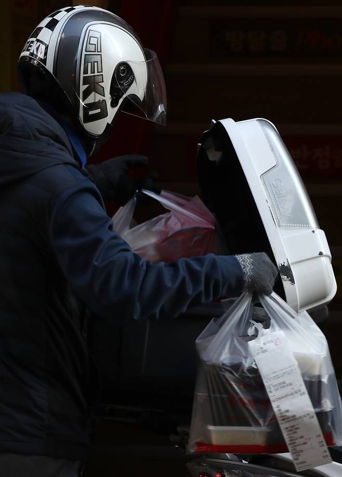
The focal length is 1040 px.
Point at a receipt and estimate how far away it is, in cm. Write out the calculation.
Position in the image: (290, 400)
Edges: (263, 330), (315, 466)
Size in the image = sqrt((315 - 263)**2 + (466 - 330)**2) = 146 px
Actual size ~ 28.1 cm
Depth = focal length * actual size / size in the image = 1040 * 28.1 / 146 = 200.2 cm
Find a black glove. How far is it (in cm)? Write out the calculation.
Position in the image: (120, 178)
Edges: (88, 176), (155, 179)
Size in the image = sqrt((155 - 88)**2 + (179 - 176)**2) = 67 px
Actual size ~ 16.7 cm
Depth = focal length * actual size / size in the image = 1040 * 16.7 / 67 = 259.2 cm
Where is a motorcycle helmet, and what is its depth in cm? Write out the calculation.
Position in the image: (91, 69)
Edges: (29, 38), (165, 107)
Size in the image = sqrt((165 - 29)**2 + (107 - 38)**2) = 153 px
Actual size ~ 32.2 cm
Depth = focal length * actual size / size in the image = 1040 * 32.2 / 153 = 218.9 cm
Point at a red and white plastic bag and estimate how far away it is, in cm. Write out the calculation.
Position in the image: (169, 228)
Edges: (114, 227), (214, 229)
Size in the image = sqrt((214 - 114)**2 + (229 - 227)**2) = 100 px
Actual size ~ 23.7 cm
Depth = focal length * actual size / size in the image = 1040 * 23.7 / 100 = 246.5 cm
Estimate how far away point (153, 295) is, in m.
1.960
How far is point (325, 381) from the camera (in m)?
2.059
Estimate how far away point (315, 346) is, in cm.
207.7
